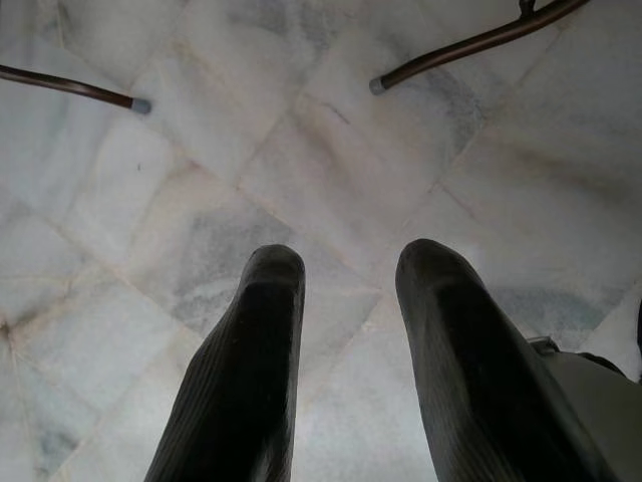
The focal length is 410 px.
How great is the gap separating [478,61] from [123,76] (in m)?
0.629

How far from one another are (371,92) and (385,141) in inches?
3.35

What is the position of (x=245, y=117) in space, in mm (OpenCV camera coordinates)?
(-137, -211, 706)

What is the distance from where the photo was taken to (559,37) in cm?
63.0

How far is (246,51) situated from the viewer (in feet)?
2.339

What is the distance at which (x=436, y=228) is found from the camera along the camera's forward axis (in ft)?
2.122

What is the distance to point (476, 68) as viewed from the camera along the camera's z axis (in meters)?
0.648

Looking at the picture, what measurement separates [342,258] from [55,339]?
21.92 inches

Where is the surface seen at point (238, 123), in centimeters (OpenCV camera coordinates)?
(-15.0, -20.2, 70.7)

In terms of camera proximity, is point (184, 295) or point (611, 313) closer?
point (611, 313)

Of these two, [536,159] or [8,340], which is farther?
[8,340]

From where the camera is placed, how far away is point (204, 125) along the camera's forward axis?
0.717 m

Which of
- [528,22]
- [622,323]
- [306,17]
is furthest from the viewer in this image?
[306,17]

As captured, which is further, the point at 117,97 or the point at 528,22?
the point at 117,97

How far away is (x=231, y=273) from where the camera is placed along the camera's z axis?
0.696 meters

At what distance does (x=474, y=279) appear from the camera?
0.113 m

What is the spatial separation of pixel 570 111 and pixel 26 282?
99.4 centimetres

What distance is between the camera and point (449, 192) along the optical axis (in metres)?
0.647

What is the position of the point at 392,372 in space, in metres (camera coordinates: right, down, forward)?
(0.108, 0.210, 0.648)

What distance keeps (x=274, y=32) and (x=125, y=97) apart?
0.283 m

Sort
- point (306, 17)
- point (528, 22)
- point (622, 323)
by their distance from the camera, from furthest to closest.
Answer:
point (306, 17), point (622, 323), point (528, 22)

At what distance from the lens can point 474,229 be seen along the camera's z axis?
63.8 centimetres

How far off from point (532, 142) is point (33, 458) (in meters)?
1.031
